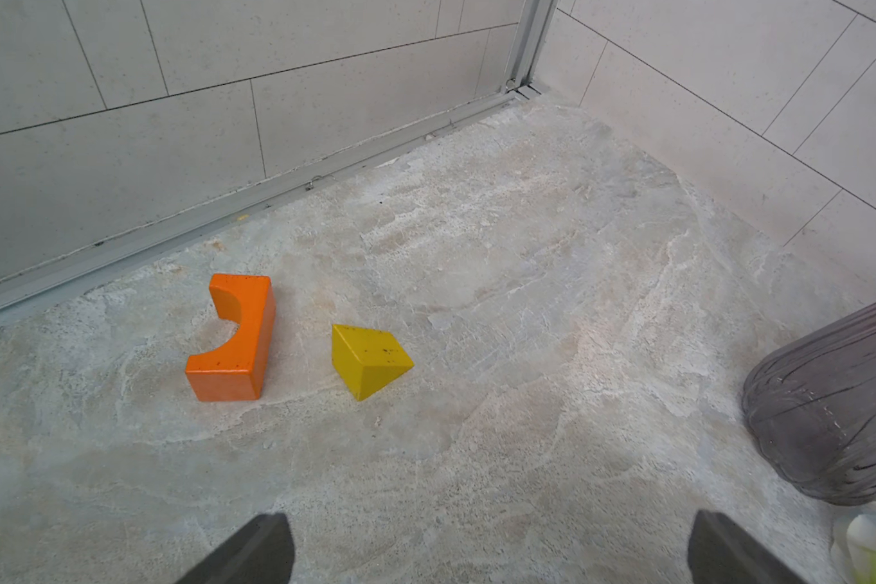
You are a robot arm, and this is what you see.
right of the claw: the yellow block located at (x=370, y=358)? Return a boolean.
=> False
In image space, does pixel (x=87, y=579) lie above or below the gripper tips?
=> Below
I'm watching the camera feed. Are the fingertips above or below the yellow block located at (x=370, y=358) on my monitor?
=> Below
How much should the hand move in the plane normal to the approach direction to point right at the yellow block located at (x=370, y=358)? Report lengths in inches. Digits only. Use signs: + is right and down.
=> [-2.6, 2.1]
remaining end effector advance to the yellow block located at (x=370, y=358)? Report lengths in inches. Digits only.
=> 5.0
